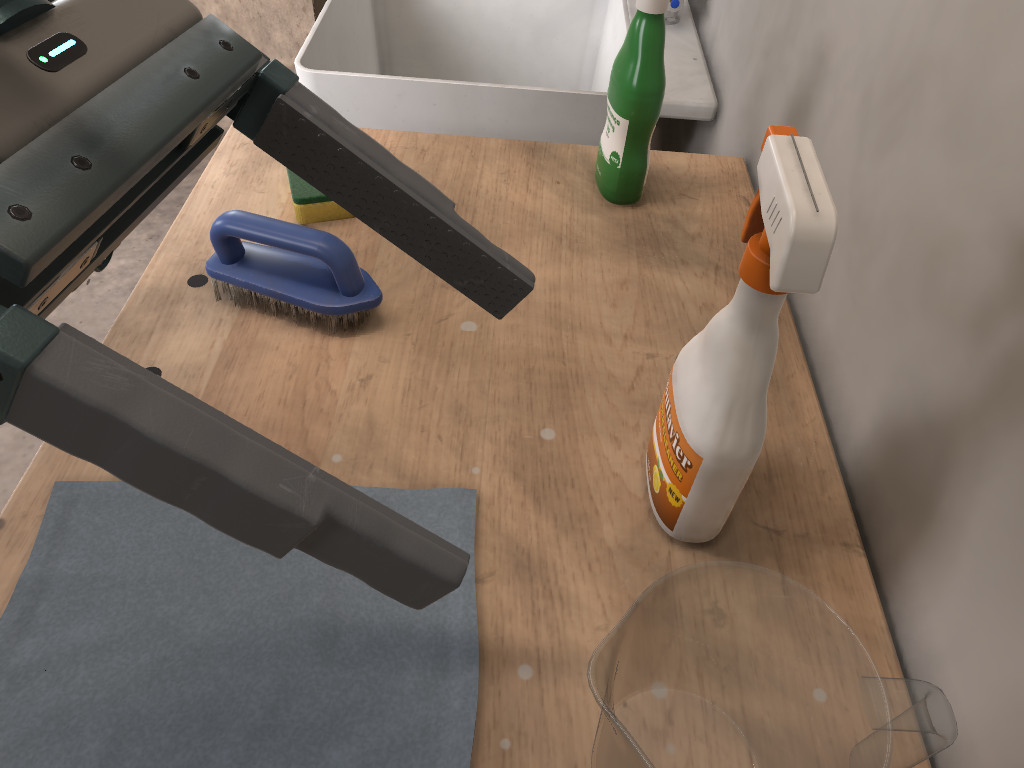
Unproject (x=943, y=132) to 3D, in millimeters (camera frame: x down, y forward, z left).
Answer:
(-164, 482, -282)

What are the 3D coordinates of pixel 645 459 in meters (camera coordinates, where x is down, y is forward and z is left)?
(0.059, 0.581, -0.105)

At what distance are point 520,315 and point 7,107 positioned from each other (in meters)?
0.52

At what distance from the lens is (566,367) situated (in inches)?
25.31

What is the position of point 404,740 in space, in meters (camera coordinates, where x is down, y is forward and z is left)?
(0.207, 0.429, 0.062)

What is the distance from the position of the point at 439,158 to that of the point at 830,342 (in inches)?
18.83

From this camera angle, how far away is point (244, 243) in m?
0.67

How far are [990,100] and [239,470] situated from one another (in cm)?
47.3

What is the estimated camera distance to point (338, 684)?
44.8cm

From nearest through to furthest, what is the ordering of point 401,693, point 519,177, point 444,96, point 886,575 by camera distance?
point 401,693, point 886,575, point 519,177, point 444,96

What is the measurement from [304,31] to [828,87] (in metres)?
2.08

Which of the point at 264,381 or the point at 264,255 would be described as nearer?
the point at 264,381

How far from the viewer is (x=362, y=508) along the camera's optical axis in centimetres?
19.6

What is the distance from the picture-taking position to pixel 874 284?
0.56 meters

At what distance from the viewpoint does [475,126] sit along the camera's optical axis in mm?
1073

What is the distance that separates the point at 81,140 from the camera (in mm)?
187

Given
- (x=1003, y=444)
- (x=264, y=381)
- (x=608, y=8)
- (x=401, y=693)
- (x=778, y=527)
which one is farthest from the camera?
(x=608, y=8)

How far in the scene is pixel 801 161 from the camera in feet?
1.23

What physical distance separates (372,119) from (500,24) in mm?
568

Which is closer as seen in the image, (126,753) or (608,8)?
(126,753)

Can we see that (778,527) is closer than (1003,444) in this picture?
No

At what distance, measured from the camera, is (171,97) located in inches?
8.46

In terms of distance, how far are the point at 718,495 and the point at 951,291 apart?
0.19m
